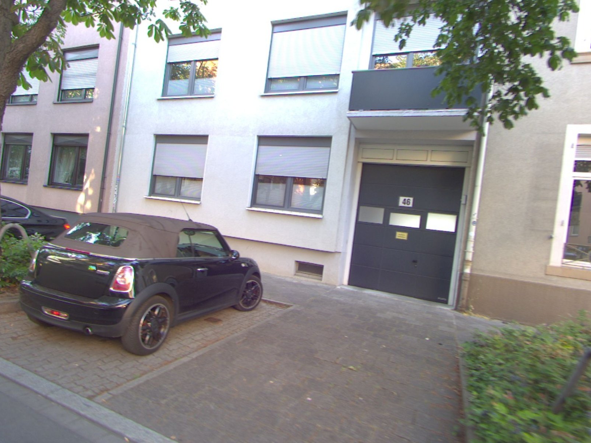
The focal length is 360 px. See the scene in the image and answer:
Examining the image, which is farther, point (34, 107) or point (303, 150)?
point (34, 107)

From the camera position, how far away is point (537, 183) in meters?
7.41

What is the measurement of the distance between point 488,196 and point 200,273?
6150 mm

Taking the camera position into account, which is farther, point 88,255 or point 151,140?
point 151,140

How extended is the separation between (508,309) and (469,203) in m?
2.18

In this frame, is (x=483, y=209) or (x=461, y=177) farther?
(x=461, y=177)

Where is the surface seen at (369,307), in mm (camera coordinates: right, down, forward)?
(1429, 1618, 7129)

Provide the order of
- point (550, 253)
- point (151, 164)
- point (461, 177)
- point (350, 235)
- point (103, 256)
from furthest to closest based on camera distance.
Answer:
point (151, 164) > point (350, 235) > point (461, 177) > point (550, 253) > point (103, 256)

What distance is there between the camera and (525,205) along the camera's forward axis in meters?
7.47

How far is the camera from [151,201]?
11120mm

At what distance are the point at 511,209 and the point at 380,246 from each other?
285 centimetres

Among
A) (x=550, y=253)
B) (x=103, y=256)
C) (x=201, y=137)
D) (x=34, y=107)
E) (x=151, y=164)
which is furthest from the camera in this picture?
(x=34, y=107)

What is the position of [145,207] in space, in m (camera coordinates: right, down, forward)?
(-4.69, -0.43, 11.21)

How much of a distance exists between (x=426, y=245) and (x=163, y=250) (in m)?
6.52

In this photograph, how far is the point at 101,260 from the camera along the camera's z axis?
3.58 m

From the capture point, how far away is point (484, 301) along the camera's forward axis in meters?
7.55

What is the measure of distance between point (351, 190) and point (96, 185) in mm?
8711

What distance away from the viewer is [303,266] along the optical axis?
9368 mm

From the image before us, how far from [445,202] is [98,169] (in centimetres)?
1081

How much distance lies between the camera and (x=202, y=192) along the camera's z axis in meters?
10.3

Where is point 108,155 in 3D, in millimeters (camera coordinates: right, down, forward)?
(-6257, -2128, 11937)

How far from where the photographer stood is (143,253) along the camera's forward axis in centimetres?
381

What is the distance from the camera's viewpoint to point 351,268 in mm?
9337
